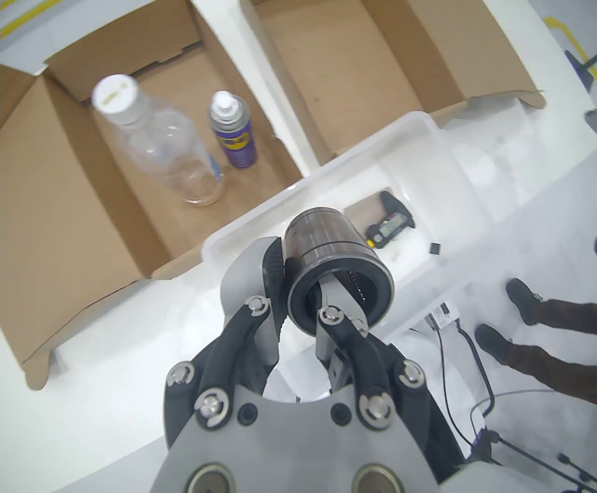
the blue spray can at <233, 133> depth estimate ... 23.5 cm
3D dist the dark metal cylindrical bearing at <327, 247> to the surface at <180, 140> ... 16.1 cm
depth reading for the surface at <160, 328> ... 30.7 cm
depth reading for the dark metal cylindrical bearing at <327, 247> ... 11.8 cm
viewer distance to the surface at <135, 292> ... 30.7 cm
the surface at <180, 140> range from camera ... 18.4 cm
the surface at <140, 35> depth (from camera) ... 27.5 cm
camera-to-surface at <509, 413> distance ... 104.8 cm
